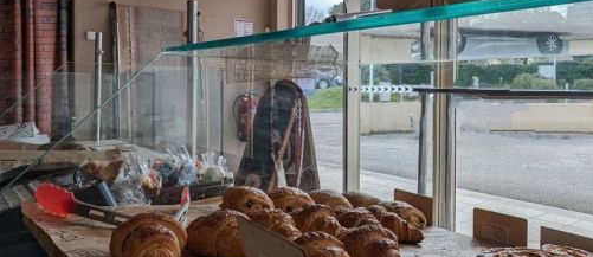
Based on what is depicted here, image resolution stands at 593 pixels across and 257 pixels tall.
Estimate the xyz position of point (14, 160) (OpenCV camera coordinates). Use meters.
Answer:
(-0.86, 0.09, 1.60)

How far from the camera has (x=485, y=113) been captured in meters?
3.68

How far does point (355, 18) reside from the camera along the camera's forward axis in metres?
1.01

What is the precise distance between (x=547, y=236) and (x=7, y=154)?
157cm

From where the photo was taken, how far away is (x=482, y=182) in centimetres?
350

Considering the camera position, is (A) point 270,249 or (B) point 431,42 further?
(B) point 431,42

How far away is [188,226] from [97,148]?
543mm

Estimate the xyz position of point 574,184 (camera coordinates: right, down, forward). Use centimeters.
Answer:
(164, 33, 277)

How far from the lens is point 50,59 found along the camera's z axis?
4749 millimetres

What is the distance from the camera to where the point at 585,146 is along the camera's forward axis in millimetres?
2770

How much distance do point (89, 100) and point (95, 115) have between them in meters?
0.85

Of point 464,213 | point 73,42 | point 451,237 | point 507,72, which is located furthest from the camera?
point 73,42

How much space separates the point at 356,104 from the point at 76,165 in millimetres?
956

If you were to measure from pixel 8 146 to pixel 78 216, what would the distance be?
2.33 feet

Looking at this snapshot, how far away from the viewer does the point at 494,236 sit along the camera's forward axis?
3.53ft

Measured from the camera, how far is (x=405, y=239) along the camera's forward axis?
107cm

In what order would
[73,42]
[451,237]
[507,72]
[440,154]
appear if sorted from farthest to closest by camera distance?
[73,42]
[440,154]
[507,72]
[451,237]

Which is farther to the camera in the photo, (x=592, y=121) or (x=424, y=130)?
(x=592, y=121)

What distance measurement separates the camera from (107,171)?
1.49 meters

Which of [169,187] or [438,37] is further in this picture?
[169,187]

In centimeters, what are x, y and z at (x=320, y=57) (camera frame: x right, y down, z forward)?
(7, -21, 142)

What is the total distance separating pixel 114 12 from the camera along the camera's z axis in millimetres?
4915

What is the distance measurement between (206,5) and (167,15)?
0.44 metres
